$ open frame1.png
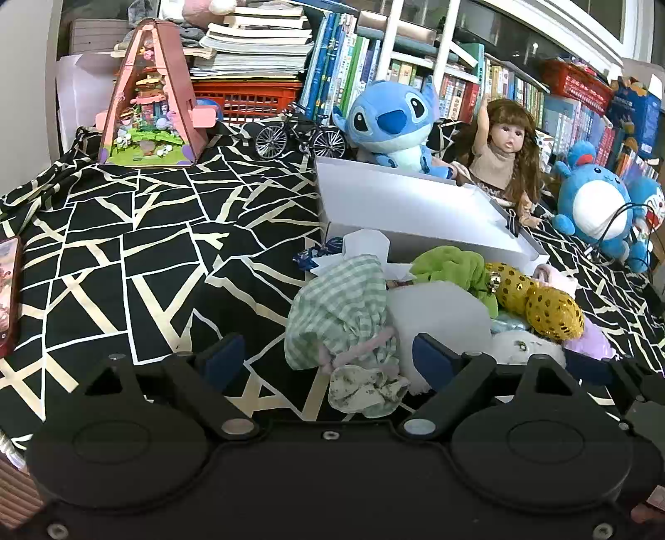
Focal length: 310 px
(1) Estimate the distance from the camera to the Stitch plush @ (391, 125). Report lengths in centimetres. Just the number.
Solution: 44.5
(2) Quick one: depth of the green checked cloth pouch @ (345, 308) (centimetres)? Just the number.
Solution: 16.4
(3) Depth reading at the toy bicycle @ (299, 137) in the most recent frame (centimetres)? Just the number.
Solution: 52.9
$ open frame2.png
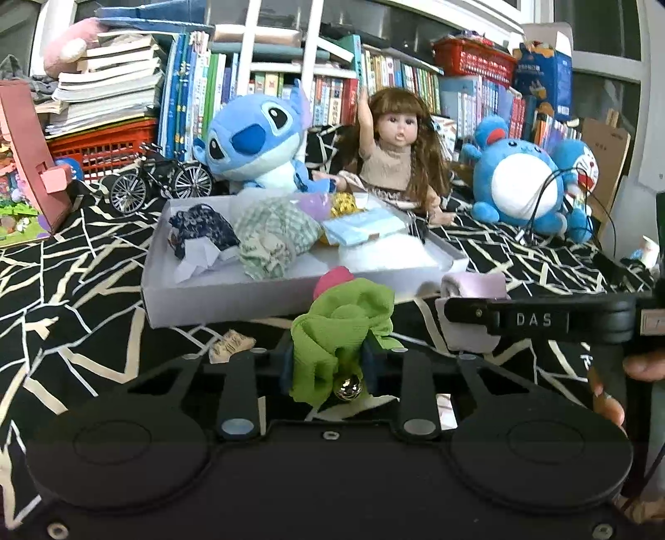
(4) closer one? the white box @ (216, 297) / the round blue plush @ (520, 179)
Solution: white box
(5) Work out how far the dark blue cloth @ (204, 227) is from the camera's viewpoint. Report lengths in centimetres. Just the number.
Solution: 30.7
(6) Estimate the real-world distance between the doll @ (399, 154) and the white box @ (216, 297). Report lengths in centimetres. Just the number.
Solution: 40.1
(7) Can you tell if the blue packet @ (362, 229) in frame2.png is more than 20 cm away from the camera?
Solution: yep
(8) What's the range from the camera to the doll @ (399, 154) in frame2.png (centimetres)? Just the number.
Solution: 49.0
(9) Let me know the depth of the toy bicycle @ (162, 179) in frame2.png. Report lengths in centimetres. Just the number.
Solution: 42.9
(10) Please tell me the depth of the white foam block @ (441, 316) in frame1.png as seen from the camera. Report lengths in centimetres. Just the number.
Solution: 17.7
